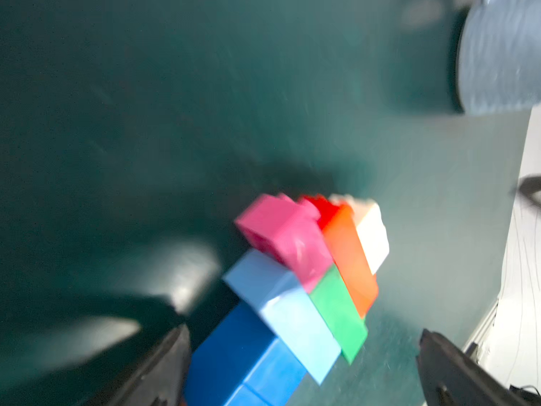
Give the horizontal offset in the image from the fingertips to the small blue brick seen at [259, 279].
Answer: Left by 0.7 in.
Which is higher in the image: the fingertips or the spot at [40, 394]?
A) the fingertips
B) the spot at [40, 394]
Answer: A) the fingertips
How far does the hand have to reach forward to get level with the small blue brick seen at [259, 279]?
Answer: 0.5 in.
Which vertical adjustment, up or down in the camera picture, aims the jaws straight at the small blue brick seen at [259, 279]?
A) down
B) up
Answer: B) up
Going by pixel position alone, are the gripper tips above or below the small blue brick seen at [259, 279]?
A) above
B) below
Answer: B) below
